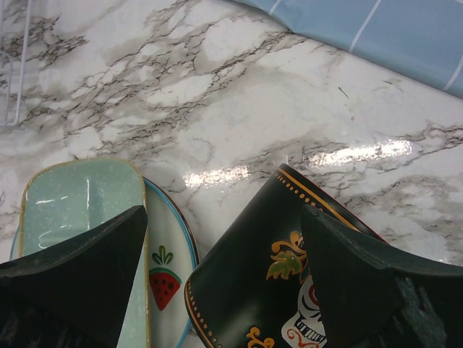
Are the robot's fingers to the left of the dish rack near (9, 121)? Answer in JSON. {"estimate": false}
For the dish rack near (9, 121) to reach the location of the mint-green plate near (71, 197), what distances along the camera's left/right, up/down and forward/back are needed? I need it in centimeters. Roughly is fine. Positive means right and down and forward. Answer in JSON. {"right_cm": 12, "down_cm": 9, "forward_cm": -7}
